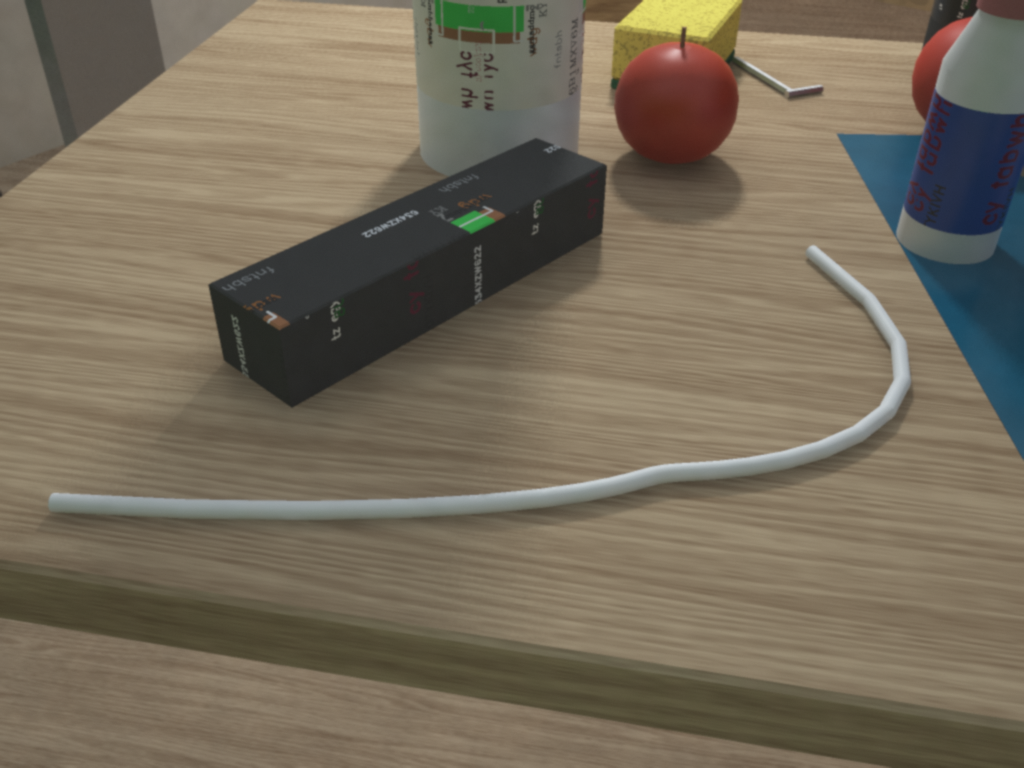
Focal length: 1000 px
Operator: Range to the box at pixel (404, 268)?
Robot: About 38.6 cm
Operator: How much farther from the viewer is point (821, 120) than point (961, 206)?
Robot: About 14.9 cm
Operator: Estimate the distance between the camera and point (219, 236).
Robot: About 47.7 cm
Operator: Estimate the distance between the camera and the hex key at pixel (775, 83).
Robot: About 62.8 cm
Operator: Who's farther from the camera here, point (332, 735) or point (775, 609)?
Robot: Point (332, 735)
Operator: From the camera, how far is point (400, 327)?
Robot: About 39.9 cm
